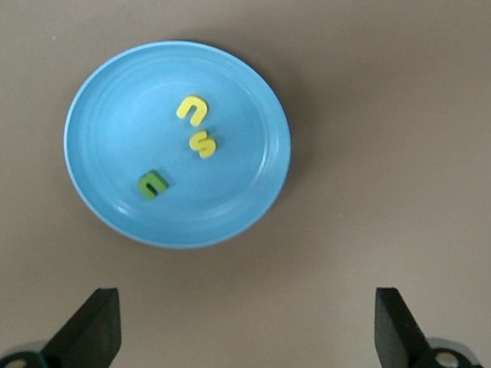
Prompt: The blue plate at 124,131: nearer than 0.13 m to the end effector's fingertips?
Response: no

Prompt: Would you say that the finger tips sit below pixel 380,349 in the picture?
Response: no

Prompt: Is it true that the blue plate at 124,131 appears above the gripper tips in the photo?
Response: yes

